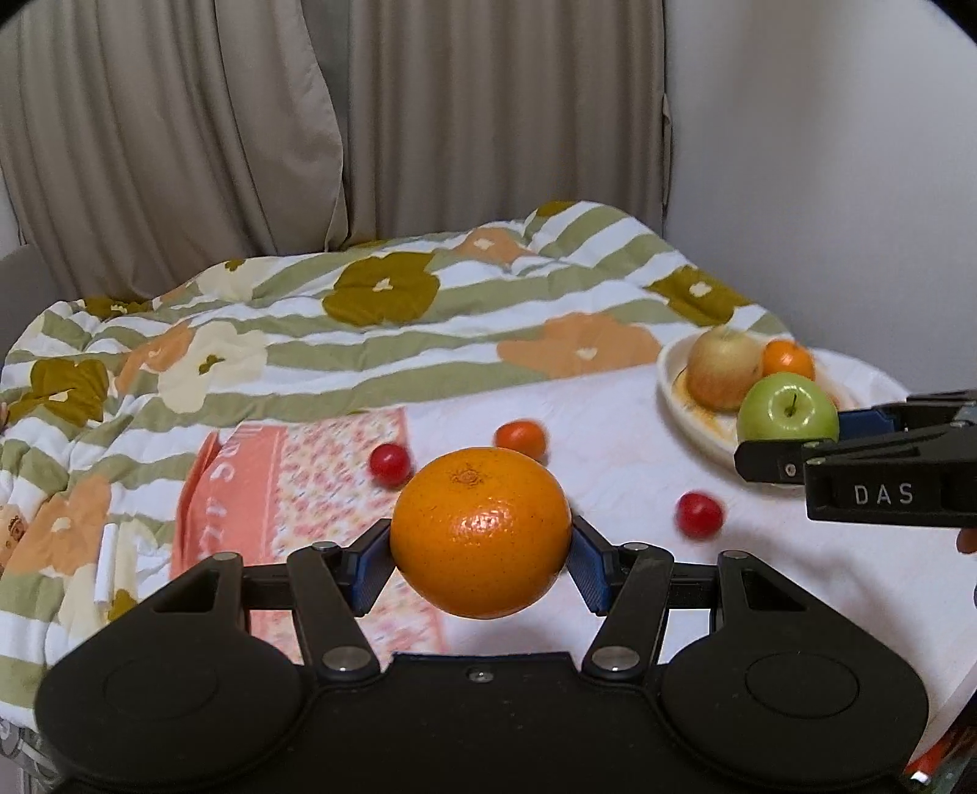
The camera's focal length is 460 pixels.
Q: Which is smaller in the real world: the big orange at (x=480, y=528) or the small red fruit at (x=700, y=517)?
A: the small red fruit
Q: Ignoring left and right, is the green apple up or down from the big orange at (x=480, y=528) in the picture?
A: up
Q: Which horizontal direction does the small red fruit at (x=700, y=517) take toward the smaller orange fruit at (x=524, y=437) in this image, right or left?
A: left
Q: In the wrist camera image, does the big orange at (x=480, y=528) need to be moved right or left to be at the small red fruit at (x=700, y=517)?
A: right
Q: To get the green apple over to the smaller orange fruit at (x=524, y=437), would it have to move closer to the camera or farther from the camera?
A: farther
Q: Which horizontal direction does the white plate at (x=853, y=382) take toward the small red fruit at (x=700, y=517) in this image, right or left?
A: left
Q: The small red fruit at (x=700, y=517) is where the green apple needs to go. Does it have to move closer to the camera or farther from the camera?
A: farther
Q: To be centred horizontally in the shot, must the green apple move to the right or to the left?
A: left
